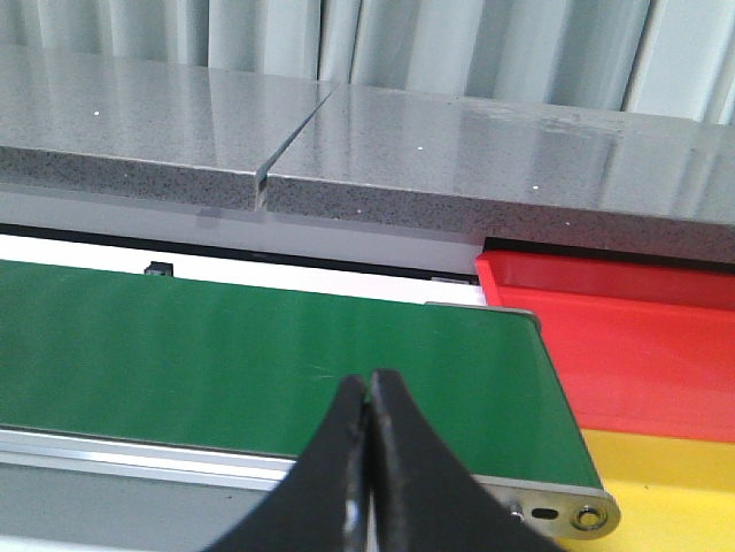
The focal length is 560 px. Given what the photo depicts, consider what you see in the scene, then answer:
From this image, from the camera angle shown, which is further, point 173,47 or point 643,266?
point 173,47

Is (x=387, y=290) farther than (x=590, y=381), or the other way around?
(x=387, y=290)

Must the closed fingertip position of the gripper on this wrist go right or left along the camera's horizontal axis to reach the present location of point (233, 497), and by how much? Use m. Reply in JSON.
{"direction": "left", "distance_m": 0.064}

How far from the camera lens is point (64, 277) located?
0.373m

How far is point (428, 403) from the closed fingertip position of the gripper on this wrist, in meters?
0.181

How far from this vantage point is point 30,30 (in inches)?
44.15

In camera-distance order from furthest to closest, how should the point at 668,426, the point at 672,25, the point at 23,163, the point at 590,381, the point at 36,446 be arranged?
1. the point at 672,25
2. the point at 23,163
3. the point at 590,381
4. the point at 668,426
5. the point at 36,446

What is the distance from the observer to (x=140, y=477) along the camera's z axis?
257 mm

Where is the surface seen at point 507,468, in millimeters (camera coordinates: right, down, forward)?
(61, 92, 255)

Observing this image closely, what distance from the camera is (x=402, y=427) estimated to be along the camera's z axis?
3.54 inches

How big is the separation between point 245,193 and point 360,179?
0.110 m

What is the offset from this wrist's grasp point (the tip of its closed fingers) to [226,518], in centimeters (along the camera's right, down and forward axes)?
(-6.8, 8.7, 14.8)

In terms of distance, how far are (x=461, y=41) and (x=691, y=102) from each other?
0.444 meters

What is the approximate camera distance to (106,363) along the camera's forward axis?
298 millimetres

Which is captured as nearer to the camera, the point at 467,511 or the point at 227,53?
the point at 467,511

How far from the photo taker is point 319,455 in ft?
0.270

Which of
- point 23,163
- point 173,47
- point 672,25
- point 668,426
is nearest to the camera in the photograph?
point 668,426

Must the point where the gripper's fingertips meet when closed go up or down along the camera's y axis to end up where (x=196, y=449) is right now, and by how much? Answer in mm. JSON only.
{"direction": "down", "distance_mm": 51}

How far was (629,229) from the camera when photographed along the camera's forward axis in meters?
0.517

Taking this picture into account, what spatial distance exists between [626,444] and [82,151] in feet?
1.692

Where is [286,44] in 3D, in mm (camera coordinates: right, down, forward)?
(-161, -417, 1074)

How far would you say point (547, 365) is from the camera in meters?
0.331

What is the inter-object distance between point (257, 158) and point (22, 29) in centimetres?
87.4

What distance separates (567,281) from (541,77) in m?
0.656

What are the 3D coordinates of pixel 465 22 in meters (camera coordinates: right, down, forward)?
(0.176, -0.448, 1.052)

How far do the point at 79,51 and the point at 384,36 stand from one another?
0.610 m

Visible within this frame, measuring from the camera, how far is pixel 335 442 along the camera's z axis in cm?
8.6
